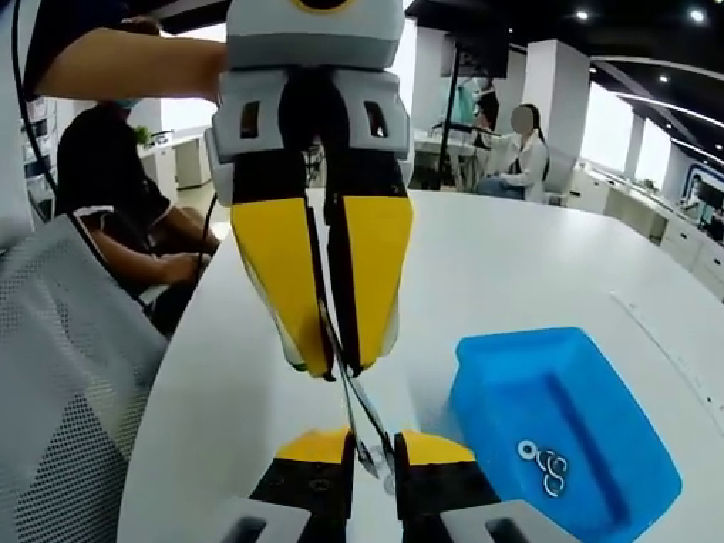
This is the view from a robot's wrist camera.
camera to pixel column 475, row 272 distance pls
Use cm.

Roughly 37.0 cm from the viewpoint.

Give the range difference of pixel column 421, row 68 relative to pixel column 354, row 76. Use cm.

I'd say 332.7 cm.

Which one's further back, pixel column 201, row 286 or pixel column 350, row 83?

Pixel column 201, row 286 is further.

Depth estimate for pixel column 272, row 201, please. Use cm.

The camera is 8.3 cm from pixel column 272, row 201.

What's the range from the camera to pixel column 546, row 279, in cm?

Looks like 36.8 cm.

